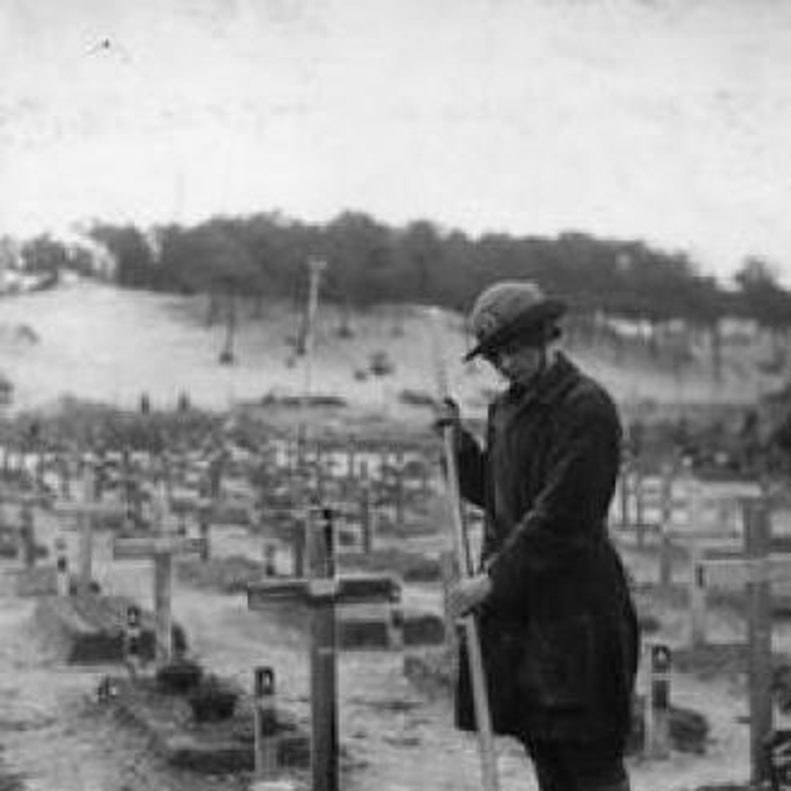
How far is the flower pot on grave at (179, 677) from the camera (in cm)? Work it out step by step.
Opposite edges: (155, 676), (204, 676)
Real size ≈ 31.1 cm
Size in the image = 204 - 155 = 49 px
Focal length ≈ 1650 px
Depth = focal length · real size / size in the image = 1650 · 31.1 / 49 = 1047.2 cm
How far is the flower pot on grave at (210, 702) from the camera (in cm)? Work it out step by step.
Opposite edges: (188, 700), (239, 700)
Real size ≈ 30.1 cm
Size in the image = 239 - 188 = 51 px
Depth = focal length · real size / size in the image = 1650 · 30.1 / 51 = 973.8 cm
